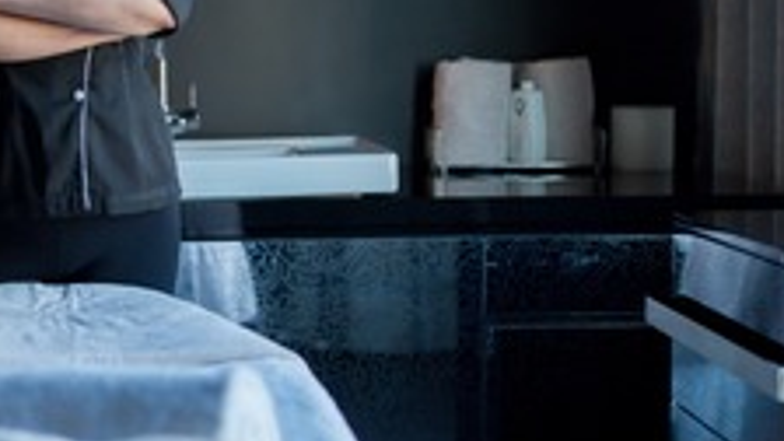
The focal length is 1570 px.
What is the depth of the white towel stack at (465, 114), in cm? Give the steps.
Opposite edges: (470, 58), (470, 169)
Real span ≈ 21.2 cm
Apparent span = 169 − 58 = 111 px
Distance = focal length × real span / apparent span = 1570 × 21.2 / 111 = 299.9 cm
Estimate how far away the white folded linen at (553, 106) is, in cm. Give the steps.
Opposite edges: (556, 57), (556, 169)
Real span ≈ 21.4 cm
Apparent span = 169 − 57 = 112 px
Distance = focal length × real span / apparent span = 1570 × 21.4 / 112 = 300.0 cm
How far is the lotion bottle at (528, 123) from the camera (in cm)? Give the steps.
Opposite edges: (530, 79), (527, 167)
Real span ≈ 16.7 cm
Apparent span = √((530 − 527)² + (167 − 79)²) = 88 px
Distance = focal length × real span / apparent span = 1570 × 16.7 / 88 = 297.9 cm
